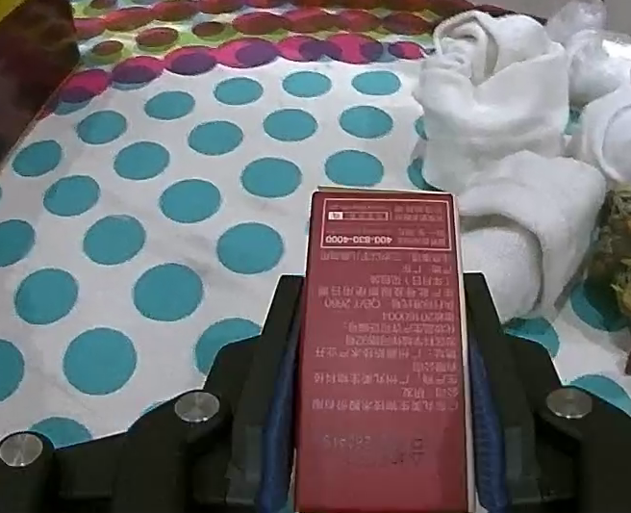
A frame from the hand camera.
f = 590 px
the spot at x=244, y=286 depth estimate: 19.8 centimetres
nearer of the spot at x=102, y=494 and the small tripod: not in frame
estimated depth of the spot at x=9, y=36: 22.1 centimetres
